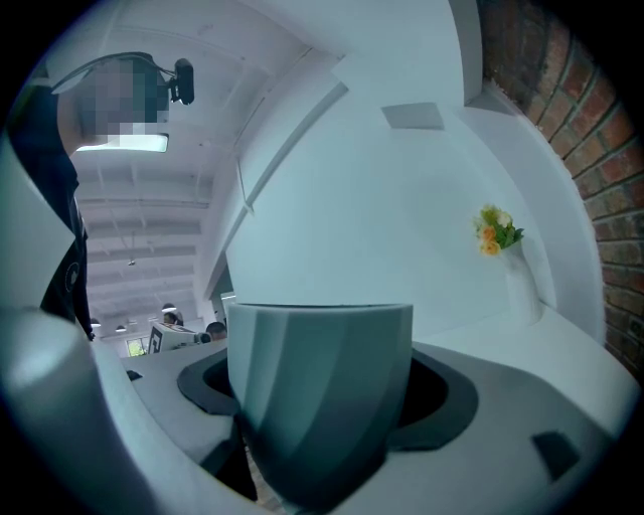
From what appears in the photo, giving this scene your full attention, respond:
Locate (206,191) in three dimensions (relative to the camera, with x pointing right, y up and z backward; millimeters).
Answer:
(-2110, 1239, -2224)

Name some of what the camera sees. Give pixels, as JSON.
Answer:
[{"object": "cup", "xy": [320, 387]}]

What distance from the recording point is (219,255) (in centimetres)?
203.3

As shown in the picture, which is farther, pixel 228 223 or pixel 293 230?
pixel 228 223

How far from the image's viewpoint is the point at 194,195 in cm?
209.4

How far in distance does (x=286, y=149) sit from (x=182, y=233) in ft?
12.039

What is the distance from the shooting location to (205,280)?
3.087 metres

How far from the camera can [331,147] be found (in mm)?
732

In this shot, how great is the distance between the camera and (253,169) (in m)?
1.203

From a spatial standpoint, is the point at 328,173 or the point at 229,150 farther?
the point at 229,150

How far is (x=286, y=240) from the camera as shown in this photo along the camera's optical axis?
1.031 meters

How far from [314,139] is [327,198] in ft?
1.418

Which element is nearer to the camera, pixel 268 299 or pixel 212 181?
pixel 268 299

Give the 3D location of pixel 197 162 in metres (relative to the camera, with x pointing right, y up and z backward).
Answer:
(-1.890, 1.470, -1.664)

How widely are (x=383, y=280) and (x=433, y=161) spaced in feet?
1.727

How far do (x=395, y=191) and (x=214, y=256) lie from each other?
267.3 centimetres

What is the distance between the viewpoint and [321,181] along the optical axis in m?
0.798

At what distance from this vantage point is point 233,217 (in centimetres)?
151.6
